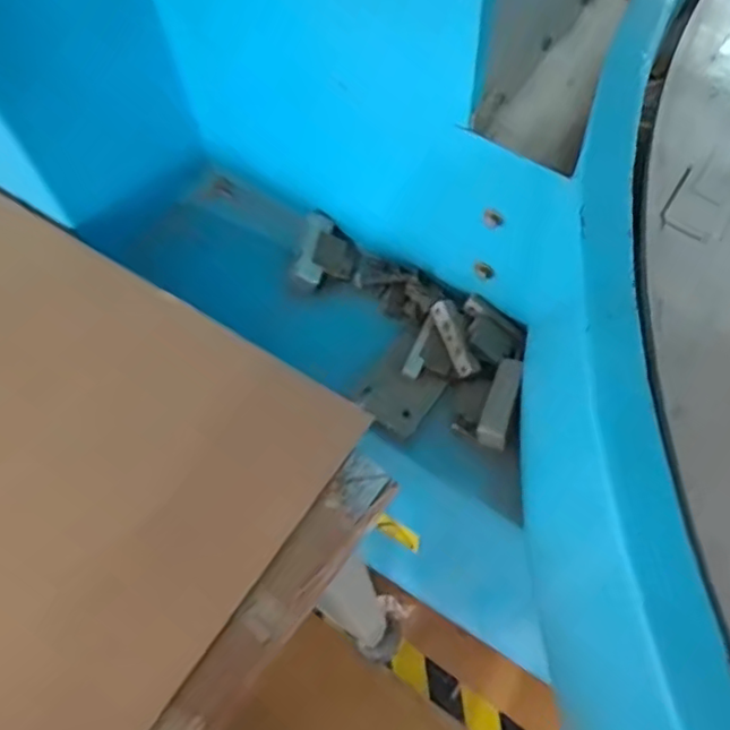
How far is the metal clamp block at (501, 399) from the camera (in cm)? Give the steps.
Edge pixels: (510, 358), (488, 448)
Real size ≈ 7.1 cm
Size in the image = √((510 − 488)² + (448 − 358)²) = 93 px
Focal length ≈ 700 px
Depth = focal length × real size ÷ size in the image = 700 × 7.1 ÷ 93 = 53.4 cm
